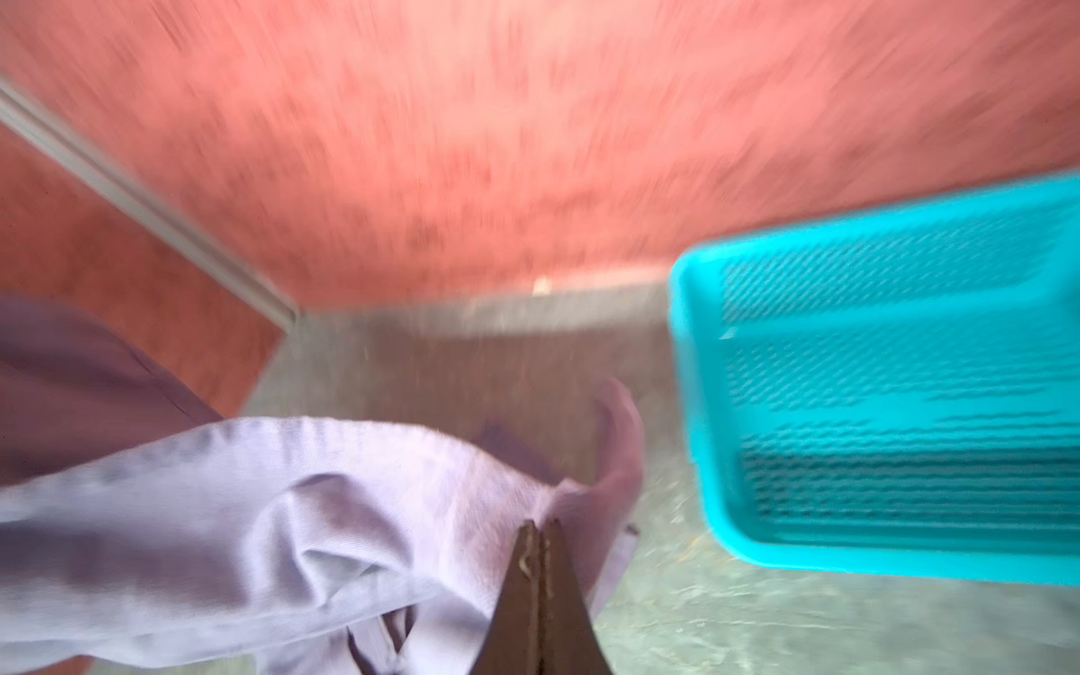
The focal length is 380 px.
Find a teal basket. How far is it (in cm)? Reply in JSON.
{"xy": [875, 336], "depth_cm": 38.5}
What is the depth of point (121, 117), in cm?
50.3
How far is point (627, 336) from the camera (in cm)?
49.4
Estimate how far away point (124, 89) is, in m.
0.467
